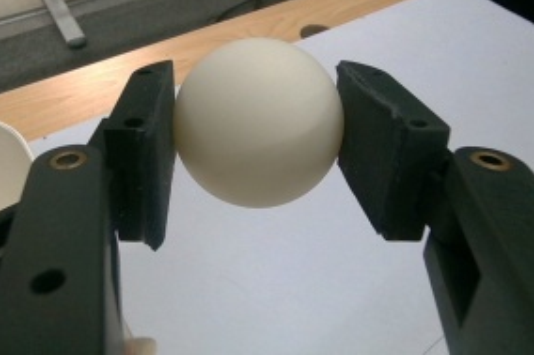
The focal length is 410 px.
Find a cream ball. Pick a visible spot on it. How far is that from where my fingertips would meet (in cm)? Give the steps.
Where the fingertips would meet: pixel (247, 112), depth: about 10.8 cm
Cream ball: pixel (258, 123), depth: about 9.8 cm
Ahead = object depth - fingertip depth = 9.8 - 10.8 = -1.0 cm
Right of the fingertips: about 0.2 cm
Down from the fingertips: about 0.3 cm
Straight-line distance = sqrt(ahead^2 + right^2 + down^2) = sqrt((-1.0)^2 + 0.2^2 + 0.3^2) = 1.1 cm
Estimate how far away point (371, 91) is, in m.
0.096
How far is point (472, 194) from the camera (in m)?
0.069
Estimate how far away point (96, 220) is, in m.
0.063
